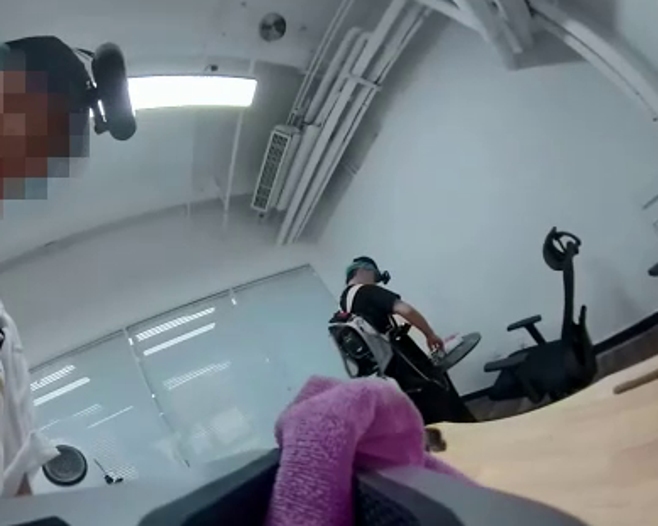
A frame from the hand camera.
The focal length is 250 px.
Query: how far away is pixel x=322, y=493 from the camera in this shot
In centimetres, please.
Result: about 5.9 centimetres
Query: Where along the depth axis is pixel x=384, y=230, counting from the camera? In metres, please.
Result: about 2.575 metres
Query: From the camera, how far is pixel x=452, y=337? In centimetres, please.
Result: about 182.7 centimetres
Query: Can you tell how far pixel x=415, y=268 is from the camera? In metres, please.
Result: about 2.371 metres
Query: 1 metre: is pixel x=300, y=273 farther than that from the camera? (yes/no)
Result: yes
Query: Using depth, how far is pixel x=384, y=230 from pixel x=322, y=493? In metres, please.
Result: about 2.605 metres
